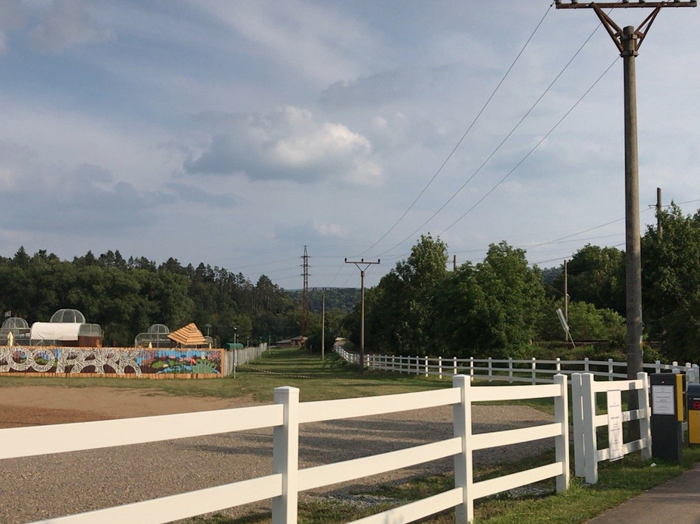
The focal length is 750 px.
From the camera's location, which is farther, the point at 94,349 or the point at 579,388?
the point at 94,349

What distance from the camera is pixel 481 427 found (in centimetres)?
1766

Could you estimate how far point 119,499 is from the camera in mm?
9037

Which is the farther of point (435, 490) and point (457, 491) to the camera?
point (435, 490)

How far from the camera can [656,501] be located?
26.9 ft

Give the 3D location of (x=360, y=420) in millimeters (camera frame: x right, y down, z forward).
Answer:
(274, 4144, 19660)

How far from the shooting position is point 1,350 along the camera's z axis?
163 feet

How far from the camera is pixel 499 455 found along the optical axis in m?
13.4

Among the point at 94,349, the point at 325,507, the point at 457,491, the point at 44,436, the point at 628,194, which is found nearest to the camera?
the point at 44,436

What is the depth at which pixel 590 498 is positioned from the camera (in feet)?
26.9

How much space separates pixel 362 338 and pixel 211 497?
50071 millimetres

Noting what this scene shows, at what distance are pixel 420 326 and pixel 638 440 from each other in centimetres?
5187

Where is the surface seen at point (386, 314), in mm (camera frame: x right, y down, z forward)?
(3572, 5050, 72992)

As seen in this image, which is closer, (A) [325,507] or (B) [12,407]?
(A) [325,507]

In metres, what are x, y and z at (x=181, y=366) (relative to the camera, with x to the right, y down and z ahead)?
(-11.42, 7.07, 50.78)

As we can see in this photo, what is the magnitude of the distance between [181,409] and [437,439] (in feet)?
40.1

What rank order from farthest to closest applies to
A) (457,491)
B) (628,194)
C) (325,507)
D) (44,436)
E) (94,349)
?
1. (94,349)
2. (628,194)
3. (325,507)
4. (457,491)
5. (44,436)

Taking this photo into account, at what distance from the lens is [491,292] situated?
163 feet

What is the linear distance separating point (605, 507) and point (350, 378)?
129 ft

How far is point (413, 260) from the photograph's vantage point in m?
72.5

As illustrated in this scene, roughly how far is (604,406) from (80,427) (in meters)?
21.1

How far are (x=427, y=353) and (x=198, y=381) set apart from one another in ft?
65.1

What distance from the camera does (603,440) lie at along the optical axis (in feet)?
46.3
